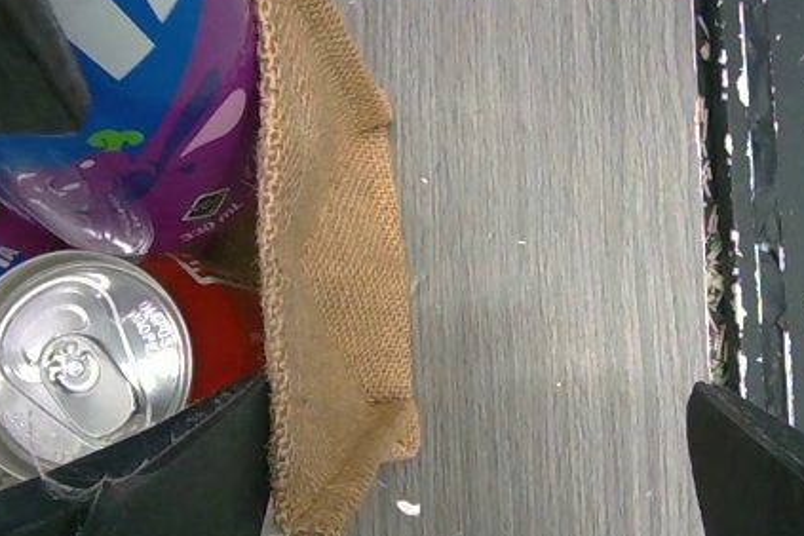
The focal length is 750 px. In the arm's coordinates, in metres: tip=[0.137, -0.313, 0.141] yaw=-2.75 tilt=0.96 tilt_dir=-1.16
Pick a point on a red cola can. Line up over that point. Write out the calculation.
Red cola can: pixel (84, 348)
Where the gripper would land: (494, 382)
Error right in the picture ~ -0.088 m
Error up in the picture ~ 0.008 m
Picture right, in the arm's axes = (cos(yaw), sin(yaw)) = (cos(-2.75), sin(-2.75)) = (-0.924, -0.382)
Picture up, in the arm's axes = (-sin(yaw), cos(yaw)) = (0.382, -0.924)
Move = error right * picture right + error up * picture up = -0.088 * (-0.924, -0.382) + 0.008 * (0.382, -0.924) = (0.084, 0.026) m
New position = tip + move = (0.137, -0.313) + (0.084, 0.026) = (0.221, -0.287) m
Distance to move = sqrt(0.084**2 + 0.026**2) = 0.088 m
Lined up before the move (within 0.02 m)? 0.088 >= 0.02, so no
